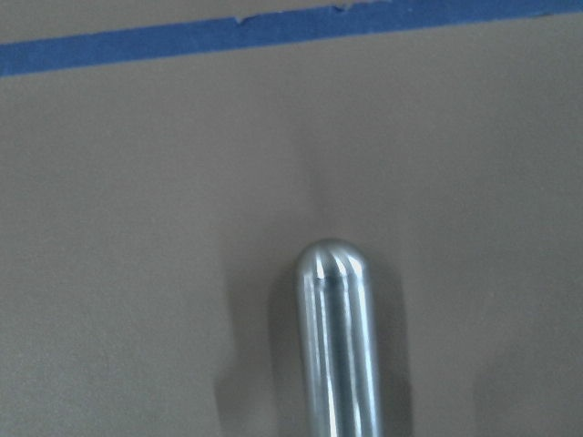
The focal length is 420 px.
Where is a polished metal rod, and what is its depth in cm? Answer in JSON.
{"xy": [334, 299], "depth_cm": 13.3}
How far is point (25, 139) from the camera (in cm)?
13.8
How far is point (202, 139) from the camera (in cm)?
13.9
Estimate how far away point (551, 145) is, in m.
0.143
